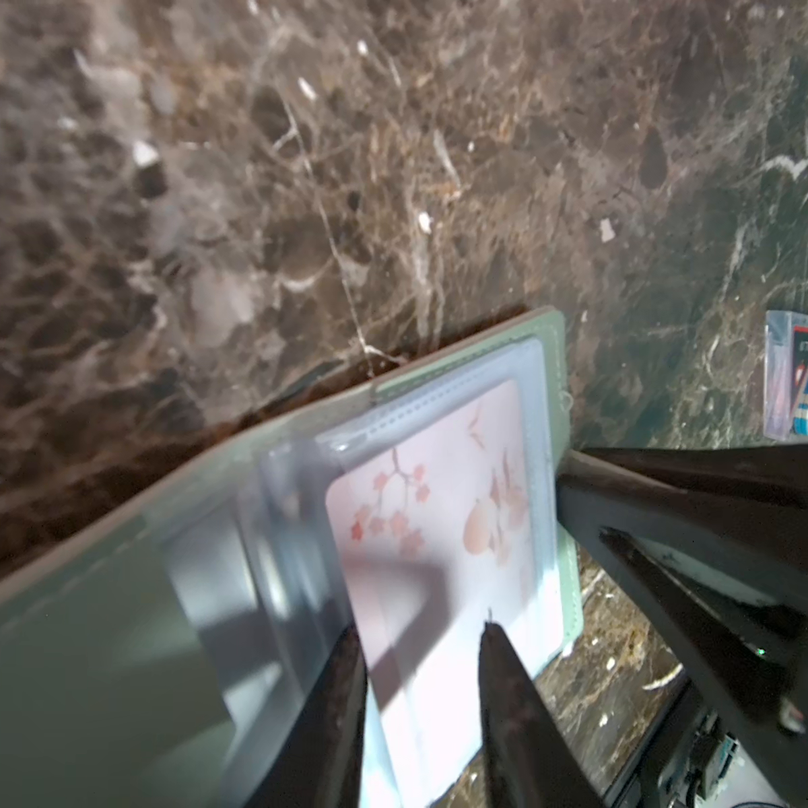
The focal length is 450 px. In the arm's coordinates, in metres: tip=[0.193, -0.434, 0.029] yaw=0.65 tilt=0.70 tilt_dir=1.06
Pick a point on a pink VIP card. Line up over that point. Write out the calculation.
Pink VIP card: pixel (429, 514)
Where the gripper would land: (404, 642)
Gap right in the picture ≈ 0.007 m
Gap up in the picture ≈ 0.025 m
Picture right, in the arm's axes = (cos(yaw), sin(yaw)) = (cos(0.65), sin(0.65)) = (0.796, 0.605)
Picture up, in the arm's axes = (-sin(yaw), cos(yaw)) = (-0.605, 0.796)
Move = gap right × picture right + gap up × picture up = 0.007 × (0.796, 0.605) + 0.025 × (-0.605, 0.796) = (-0.010, 0.024) m
New position = tip + move = (0.193, -0.434) + (-0.010, 0.024) = (0.183, -0.410) m
Distance to move = √((-0.010)² + 0.024²) = 0.026 m
Lined up before the move (within 0.02 m)? 0.026 ≥ 0.02, so no
